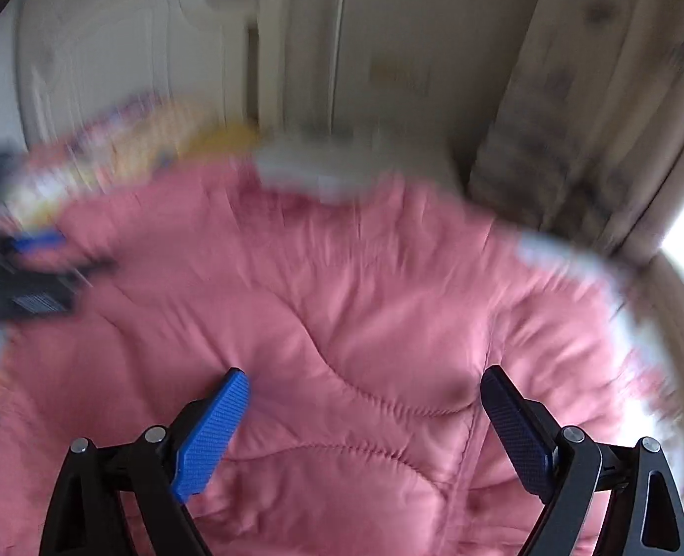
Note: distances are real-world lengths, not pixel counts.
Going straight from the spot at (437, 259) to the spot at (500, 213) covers 551 mm.
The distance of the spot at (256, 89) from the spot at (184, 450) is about 1017 mm.
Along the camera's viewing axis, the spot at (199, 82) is 800 mm out.
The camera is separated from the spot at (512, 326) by 146 mm.
